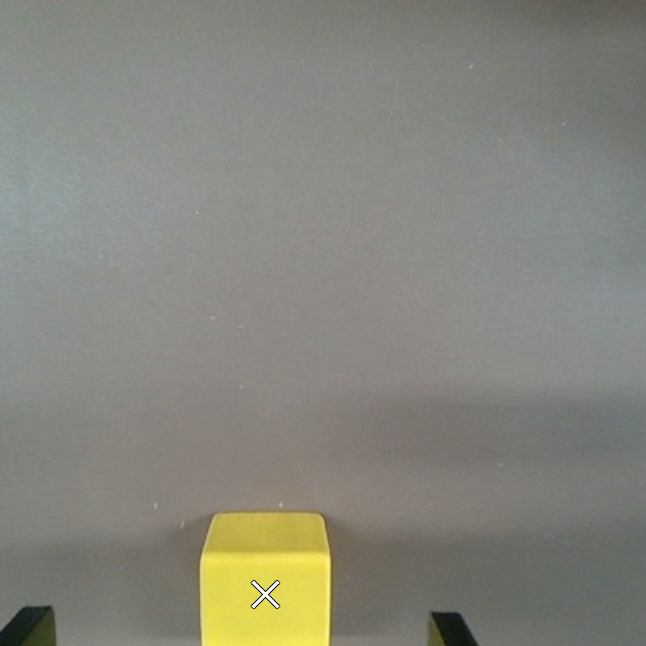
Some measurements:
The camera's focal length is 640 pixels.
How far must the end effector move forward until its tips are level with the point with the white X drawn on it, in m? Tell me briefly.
0.074 m ahead.
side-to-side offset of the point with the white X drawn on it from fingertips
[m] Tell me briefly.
Looks like 0.002 m to the right.
